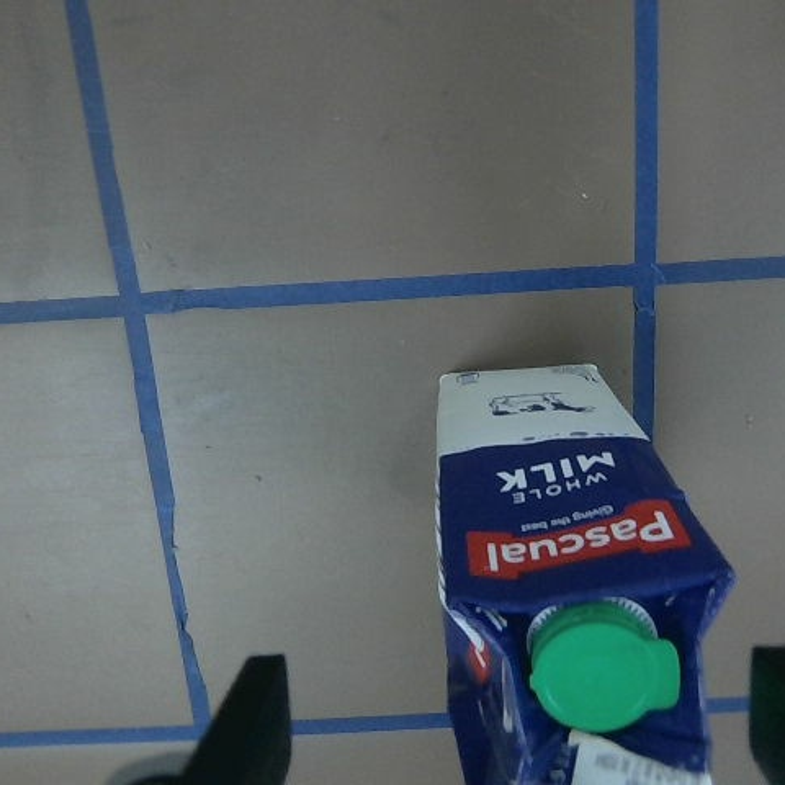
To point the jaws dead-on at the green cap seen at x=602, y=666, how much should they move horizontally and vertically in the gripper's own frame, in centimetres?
right 2.3; down 1.1
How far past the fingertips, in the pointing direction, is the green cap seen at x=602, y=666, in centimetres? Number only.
2.2
